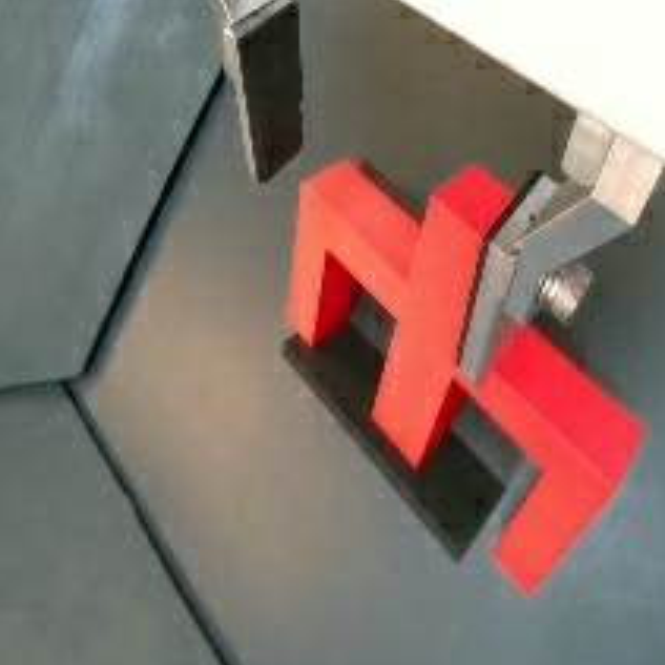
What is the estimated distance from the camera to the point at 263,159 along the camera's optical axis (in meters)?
0.16

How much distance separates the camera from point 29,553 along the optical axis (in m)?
0.32

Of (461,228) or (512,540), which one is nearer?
(461,228)

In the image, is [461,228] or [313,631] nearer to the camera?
[461,228]

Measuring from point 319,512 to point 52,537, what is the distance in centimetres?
18.4

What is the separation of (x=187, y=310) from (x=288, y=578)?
0.494 feet

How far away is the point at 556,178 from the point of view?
9.72 inches

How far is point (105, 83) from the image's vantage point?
325mm

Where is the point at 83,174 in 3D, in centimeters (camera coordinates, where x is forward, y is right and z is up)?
(33.6, -16.9, 8.0)

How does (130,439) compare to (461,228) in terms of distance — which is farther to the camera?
(130,439)

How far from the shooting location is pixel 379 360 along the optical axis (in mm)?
268

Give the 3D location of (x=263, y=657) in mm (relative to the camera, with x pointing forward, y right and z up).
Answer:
(295, -42, -148)

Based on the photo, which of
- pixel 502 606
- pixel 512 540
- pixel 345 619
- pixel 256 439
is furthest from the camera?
pixel 256 439

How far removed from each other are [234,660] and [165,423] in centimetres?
12.5

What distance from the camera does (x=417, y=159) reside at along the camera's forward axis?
0.914 ft

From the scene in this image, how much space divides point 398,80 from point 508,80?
62mm

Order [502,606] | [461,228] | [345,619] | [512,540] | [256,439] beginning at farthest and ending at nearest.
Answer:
1. [256,439]
2. [345,619]
3. [502,606]
4. [512,540]
5. [461,228]

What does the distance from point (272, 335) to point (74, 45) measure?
18.9 centimetres

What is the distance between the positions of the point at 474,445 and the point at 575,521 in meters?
0.07

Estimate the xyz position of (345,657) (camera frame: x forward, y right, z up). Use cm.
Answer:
(27.3, 0.7, -13.7)

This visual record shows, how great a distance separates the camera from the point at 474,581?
247mm

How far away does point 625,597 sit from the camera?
0.22m

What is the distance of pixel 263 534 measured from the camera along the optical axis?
302 mm
